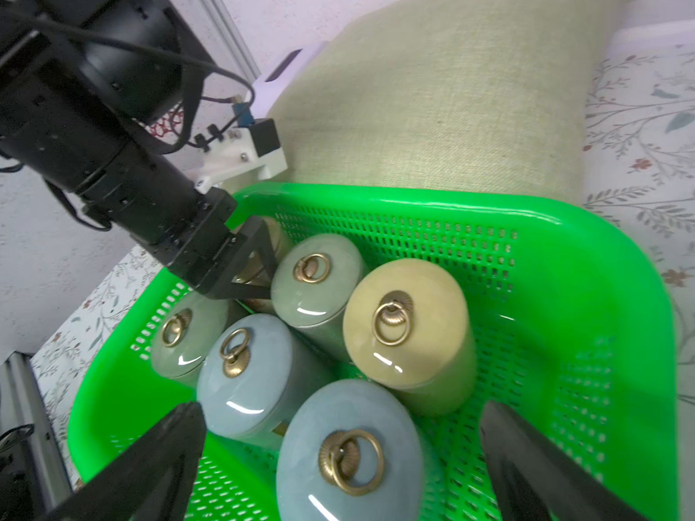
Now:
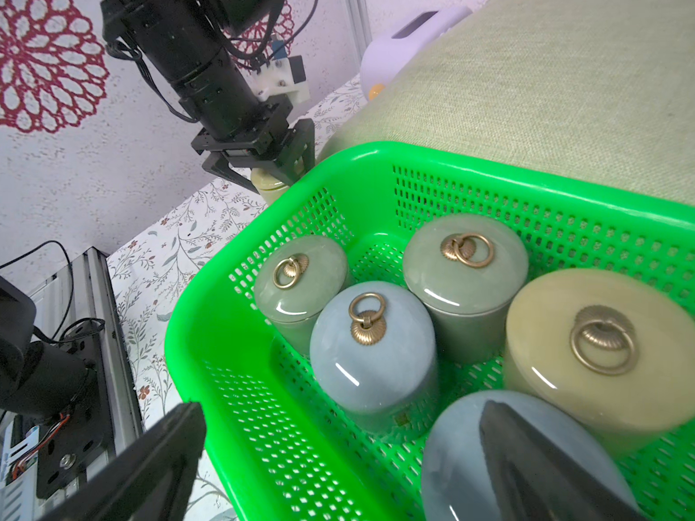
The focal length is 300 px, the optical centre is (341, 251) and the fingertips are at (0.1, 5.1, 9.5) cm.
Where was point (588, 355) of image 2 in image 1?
[384, 333]
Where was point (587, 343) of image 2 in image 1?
[384, 324]
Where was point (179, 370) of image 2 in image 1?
[81, 453]
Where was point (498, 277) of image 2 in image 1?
[335, 285]
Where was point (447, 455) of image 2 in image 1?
[292, 452]
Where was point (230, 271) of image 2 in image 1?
[131, 341]
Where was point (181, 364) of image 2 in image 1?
[83, 446]
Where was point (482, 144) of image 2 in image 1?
[326, 171]
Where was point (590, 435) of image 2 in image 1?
[392, 397]
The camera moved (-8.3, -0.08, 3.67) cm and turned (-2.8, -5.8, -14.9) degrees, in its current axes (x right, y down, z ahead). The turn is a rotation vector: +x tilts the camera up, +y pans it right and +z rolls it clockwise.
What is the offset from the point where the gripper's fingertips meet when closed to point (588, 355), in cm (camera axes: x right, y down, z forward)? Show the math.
In image 1: (384, 333)
Lens distortion: small
Corrected for the turn = (384, 333) rotated by (2.8, 5.8, 14.9) degrees = (394, 331)
Parallax in x = 394 − 588 = -194 px
Pixels from centre = 394 − 341 = 53 px
Depth = (focal length × move right − pixels from centre × move ahead) ÷ parallax = (300 × (-8.3) − 53 × 3.67) ÷ (-194) = (-2490 − 194.51) ÷ (-194) = -2684.51 ÷ (-194) = 13.8 cm
Right of the camera ≈ 11.4 cm
Down from the camera ≈ 4.5 cm
From the fingertips = (right, down, depth) − fingertips = (11.4, 4.5, 13.8) − (0.1, 5.1, 9.5) = (11.3, -0.6, 4.3) cm
Would the fingertips close on that exact spot? no
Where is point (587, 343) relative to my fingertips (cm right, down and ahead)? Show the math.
In image 1: (384, 324)
Lens distortion: small
Corrected for the turn = (384, 324) rotated by (2.8, 5.8, 14.9) degrees = (396, 322)
Parallax in x = 396 − 587 = -191 px
Pixels from centre = 396 − 341 = 55 px
Depth = (focal length × move right − pixels from centre × move ahead) ÷ parallax = (300 × (-8.3) − 55 × 3.67) ÷ (-191) = (-2490 − 201.85) ÷ (-191) = -2691.85 ÷ (-191) = 14.1 cm
Right of the camera ≈ 11.6 cm
Down from the camera ≈ 4.1 cm
From the fingertips = (right, down, depth) − fingertips = (11.6, 4.1, 14.1) − (0.1, 5.1, 9.5) = (11.5, -1.0, 4.6) cm
Would the fingertips close on that exact spot? no
